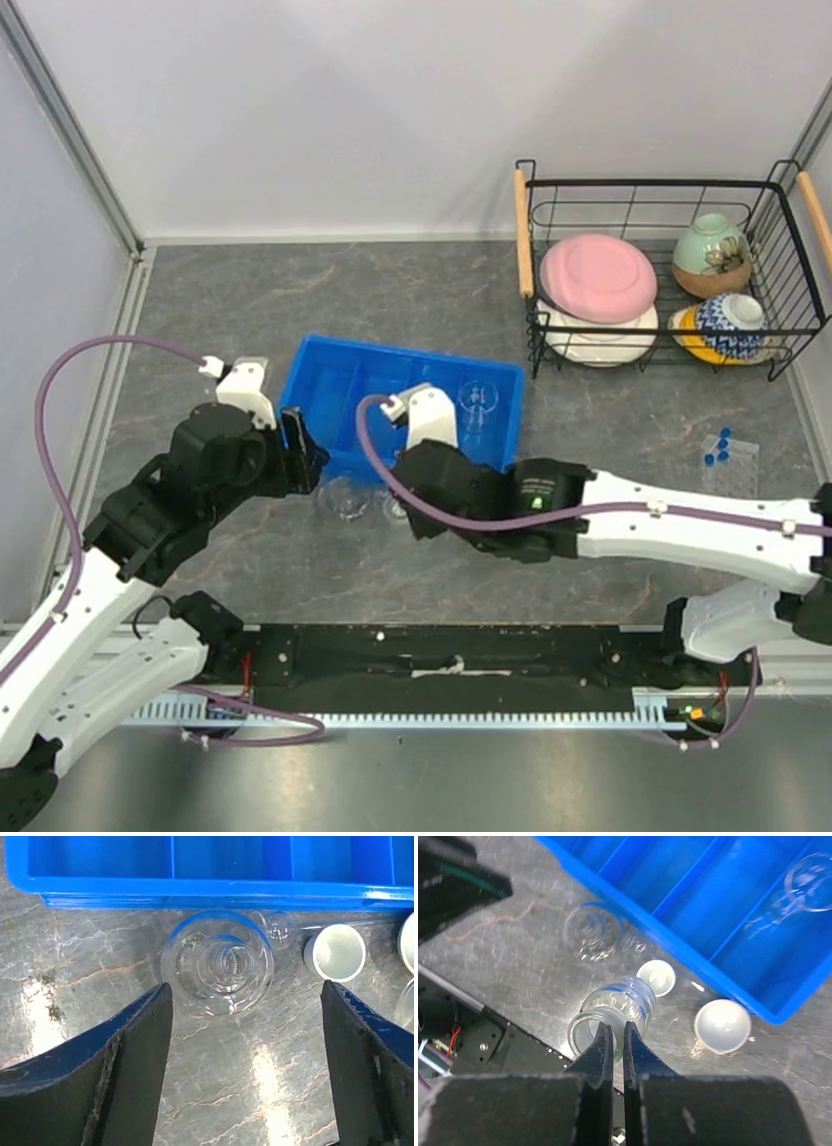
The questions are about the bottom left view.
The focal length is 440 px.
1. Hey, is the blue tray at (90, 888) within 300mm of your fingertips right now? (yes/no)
Yes
